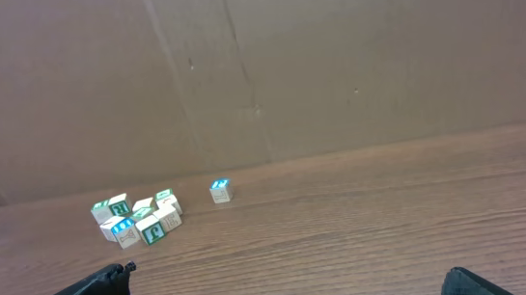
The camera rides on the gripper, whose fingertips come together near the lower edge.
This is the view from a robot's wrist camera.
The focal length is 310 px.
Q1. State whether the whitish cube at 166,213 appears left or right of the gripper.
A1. left

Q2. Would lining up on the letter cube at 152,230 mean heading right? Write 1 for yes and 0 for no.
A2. 0

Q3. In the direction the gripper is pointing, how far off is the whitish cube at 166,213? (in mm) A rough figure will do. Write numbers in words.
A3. three hundred forty-six millimetres

